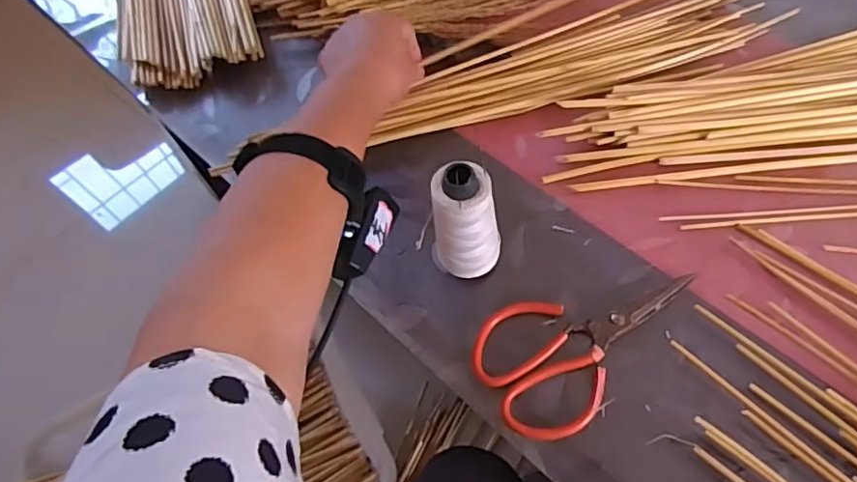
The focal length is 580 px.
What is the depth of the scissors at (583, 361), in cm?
45.8
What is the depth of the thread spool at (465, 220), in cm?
44.4
